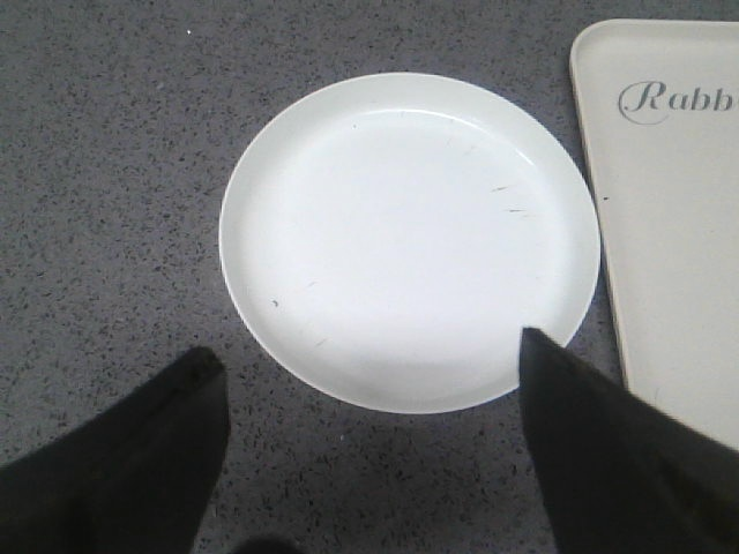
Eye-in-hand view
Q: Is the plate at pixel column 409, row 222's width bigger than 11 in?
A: No.
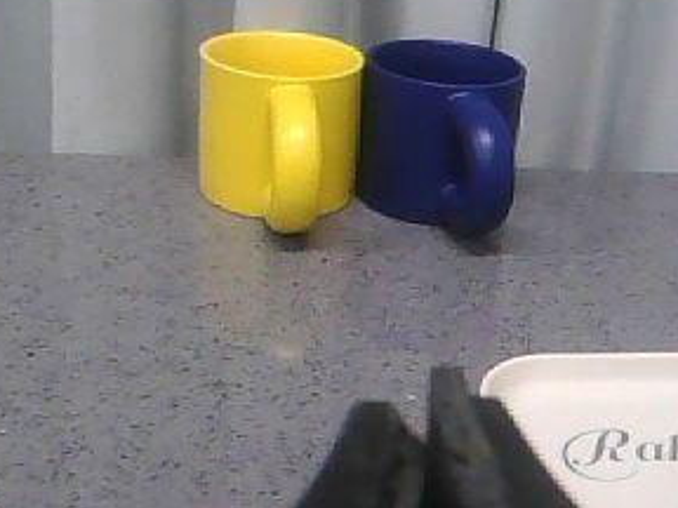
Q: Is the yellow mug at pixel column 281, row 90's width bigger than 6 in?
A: No.
